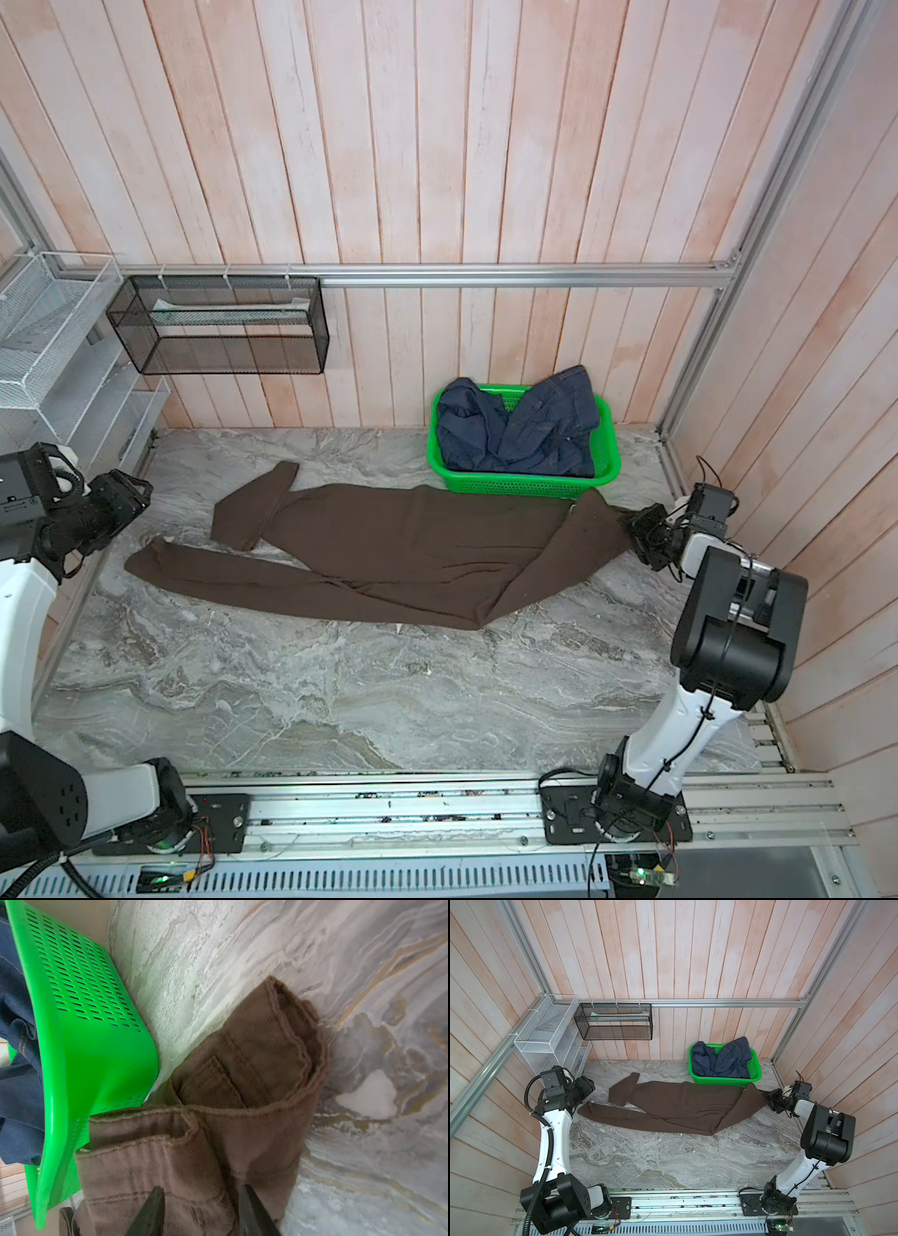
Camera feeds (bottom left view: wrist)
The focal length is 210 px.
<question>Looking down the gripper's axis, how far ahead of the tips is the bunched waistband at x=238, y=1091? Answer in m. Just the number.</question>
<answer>0.047</answer>
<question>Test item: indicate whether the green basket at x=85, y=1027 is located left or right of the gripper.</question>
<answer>left</answer>
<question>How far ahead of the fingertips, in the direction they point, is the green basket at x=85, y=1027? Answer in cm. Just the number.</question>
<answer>8.3</answer>
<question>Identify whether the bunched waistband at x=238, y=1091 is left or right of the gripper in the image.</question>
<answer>right</answer>
